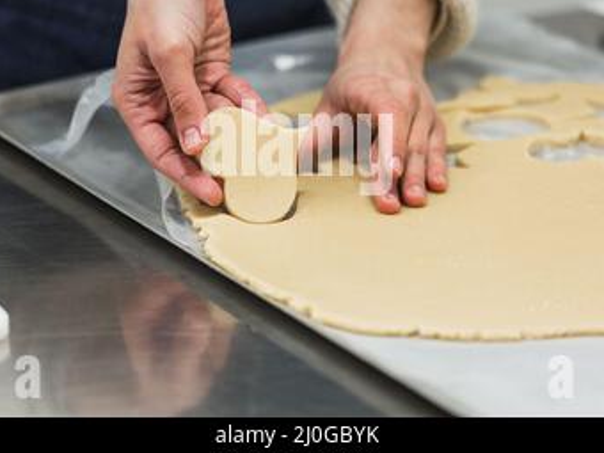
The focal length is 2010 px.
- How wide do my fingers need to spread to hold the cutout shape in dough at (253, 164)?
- 0.06m
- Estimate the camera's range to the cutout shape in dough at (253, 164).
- 1.23m
